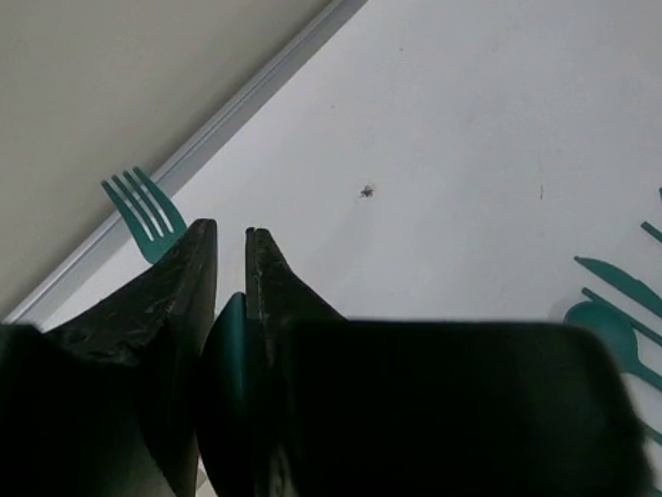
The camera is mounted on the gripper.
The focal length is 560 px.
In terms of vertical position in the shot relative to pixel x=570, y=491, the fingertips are further up.
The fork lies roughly 9.5 centimeters from the fingertips.
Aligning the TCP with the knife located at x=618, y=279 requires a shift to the right.
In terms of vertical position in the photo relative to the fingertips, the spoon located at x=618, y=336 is further down.
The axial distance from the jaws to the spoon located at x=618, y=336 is 6.2 centimeters.
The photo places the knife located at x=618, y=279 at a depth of 36.9 centimeters.
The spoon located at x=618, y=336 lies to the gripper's right.
